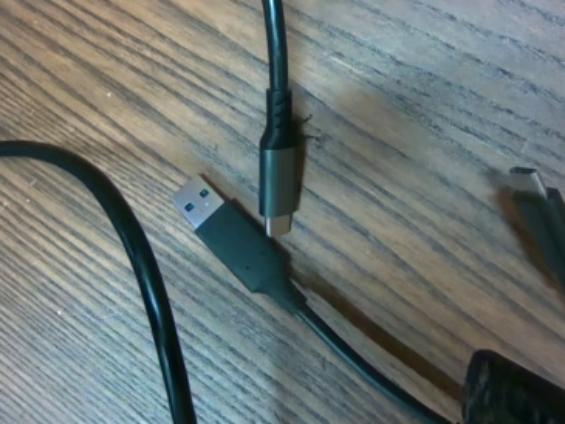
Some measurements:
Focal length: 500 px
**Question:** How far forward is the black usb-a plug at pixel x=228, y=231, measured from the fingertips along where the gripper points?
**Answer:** approximately 5.7 centimeters

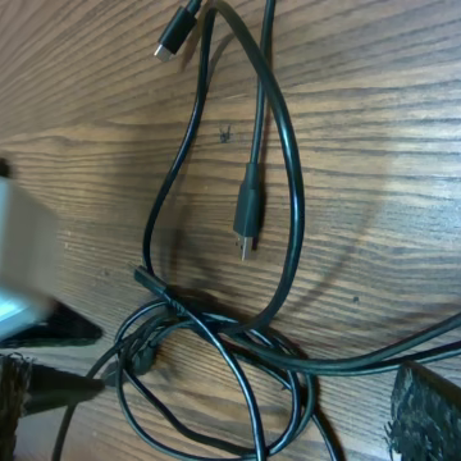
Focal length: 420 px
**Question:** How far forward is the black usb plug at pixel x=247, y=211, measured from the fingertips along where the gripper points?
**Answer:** approximately 12.5 centimeters

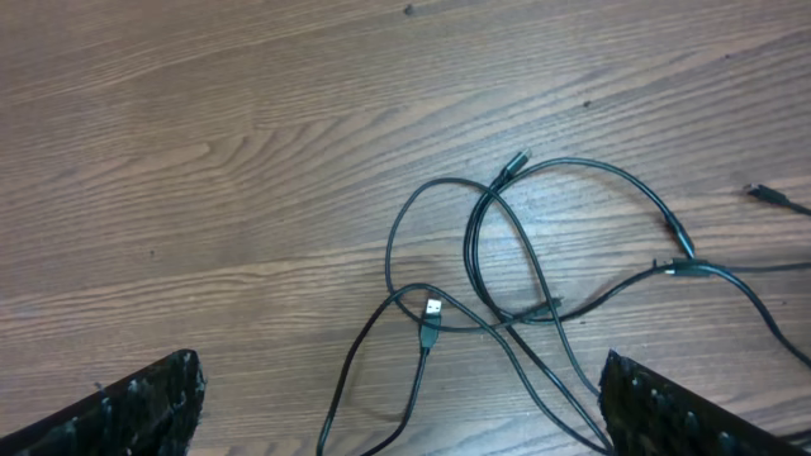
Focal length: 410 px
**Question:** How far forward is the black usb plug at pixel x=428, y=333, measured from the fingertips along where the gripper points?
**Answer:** approximately 20.2 centimeters

